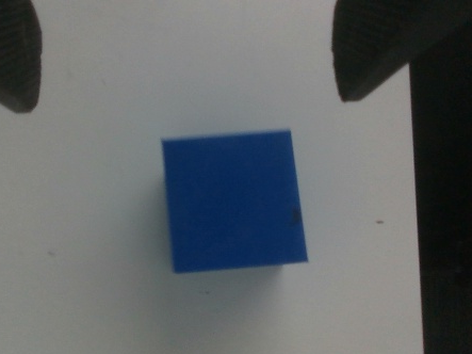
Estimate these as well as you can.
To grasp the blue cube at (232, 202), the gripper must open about 0.049 meters.
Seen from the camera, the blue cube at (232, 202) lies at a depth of 0.178 meters.
